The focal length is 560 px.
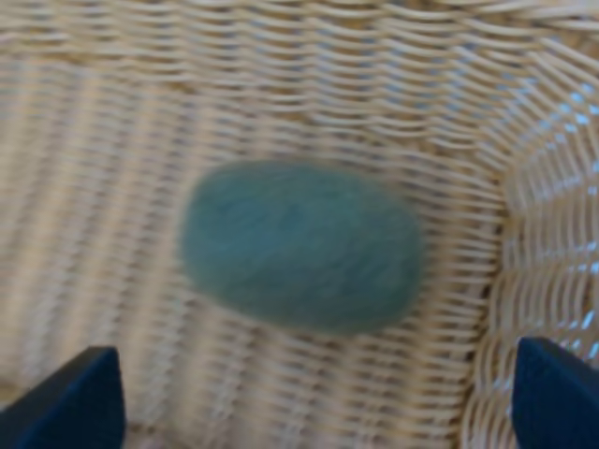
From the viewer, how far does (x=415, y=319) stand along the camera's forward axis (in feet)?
0.679

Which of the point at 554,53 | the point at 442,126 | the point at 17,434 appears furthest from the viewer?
the point at 442,126

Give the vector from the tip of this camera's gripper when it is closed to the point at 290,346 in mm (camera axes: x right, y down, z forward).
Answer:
(-8, 13, 88)

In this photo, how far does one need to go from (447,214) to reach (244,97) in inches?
3.48

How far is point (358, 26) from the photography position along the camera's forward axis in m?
0.180

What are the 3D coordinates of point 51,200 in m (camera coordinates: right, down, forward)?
(-0.096, -0.011, 0.222)

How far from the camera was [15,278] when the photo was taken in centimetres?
21.6

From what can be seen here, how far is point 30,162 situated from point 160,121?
54 millimetres

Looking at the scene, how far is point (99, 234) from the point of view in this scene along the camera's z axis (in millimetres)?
218

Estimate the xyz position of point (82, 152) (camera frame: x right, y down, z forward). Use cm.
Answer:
(-8.5, -3.0, 22.4)

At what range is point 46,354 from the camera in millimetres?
211

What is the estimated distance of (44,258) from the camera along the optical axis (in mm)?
217

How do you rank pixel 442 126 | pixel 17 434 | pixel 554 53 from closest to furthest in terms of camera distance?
pixel 17 434
pixel 554 53
pixel 442 126

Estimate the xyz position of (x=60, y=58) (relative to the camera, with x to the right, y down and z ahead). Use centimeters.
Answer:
(-9.4, -6.7, 22.5)

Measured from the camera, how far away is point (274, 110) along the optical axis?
21.7 centimetres

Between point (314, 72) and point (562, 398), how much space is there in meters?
0.135

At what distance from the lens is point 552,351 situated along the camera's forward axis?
4.24 inches

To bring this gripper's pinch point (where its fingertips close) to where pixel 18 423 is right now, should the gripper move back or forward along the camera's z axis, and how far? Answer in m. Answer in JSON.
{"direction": "back", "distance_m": 0.032}

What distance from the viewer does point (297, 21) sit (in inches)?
7.25

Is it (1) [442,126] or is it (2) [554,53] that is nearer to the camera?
(2) [554,53]

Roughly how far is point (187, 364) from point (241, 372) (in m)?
0.020

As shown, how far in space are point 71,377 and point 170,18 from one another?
0.448ft

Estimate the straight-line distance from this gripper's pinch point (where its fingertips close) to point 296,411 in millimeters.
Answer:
92

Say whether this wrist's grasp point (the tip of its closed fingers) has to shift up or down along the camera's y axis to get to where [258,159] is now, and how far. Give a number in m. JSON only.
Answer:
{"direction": "up", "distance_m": 0.057}

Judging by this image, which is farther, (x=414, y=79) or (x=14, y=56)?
(x=14, y=56)
